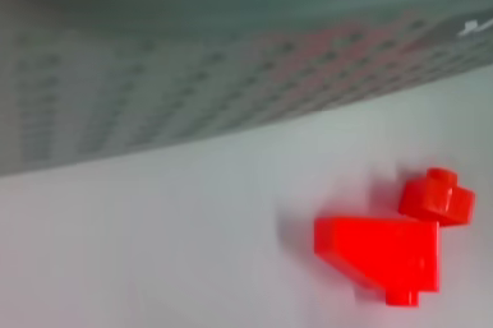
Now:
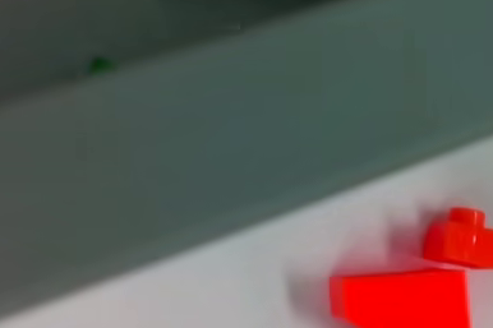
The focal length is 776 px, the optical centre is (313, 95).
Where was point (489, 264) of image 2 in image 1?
[460, 220]
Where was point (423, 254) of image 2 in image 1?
[399, 209]
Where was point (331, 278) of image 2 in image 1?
[317, 219]
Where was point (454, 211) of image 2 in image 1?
[431, 170]
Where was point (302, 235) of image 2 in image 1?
[294, 178]
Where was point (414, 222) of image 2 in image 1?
[393, 178]
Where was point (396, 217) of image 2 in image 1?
[377, 171]
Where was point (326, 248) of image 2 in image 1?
[314, 192]
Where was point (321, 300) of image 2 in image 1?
[306, 238]
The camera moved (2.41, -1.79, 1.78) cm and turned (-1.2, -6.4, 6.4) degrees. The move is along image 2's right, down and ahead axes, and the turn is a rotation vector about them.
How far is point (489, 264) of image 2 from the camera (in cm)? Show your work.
Same point in image 1: (460, 220)
Lens distortion: small
Without the rotation = (460, 220) rotated by (1.2, 6.4, -6.4) degrees = (564, 184)
Disparity in y = 184 - 264 = -80 px
Pixels from centre = 184 - 95 = 89 px
Depth = (focal length * move down - pixels from centre * move ahead) / disparity = (776 * (-1.79) - 89 * 1.78) / (-80) = (-1389.04 - 158.42) / (-80) = -1547.46 / (-80) = 19.3 cm
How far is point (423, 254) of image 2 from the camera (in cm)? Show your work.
Same point in image 1: (399, 209)
Lens distortion: small
Without the rotation = (399, 209) rotated by (1.2, 6.4, -6.4) degrees = (499, 179)
Disparity in x = 499 - 423 = 76 px
Pixels from centre = 499 - 313 = 186 px
Depth = (focal length * move right - pixels from centre * move ahead) / disparity = (776 * 2.41 - 186 * 1.78) / 76 = (1870.16 - 331.08) / 76 = 1539.08 / 76 = 20.3 cm
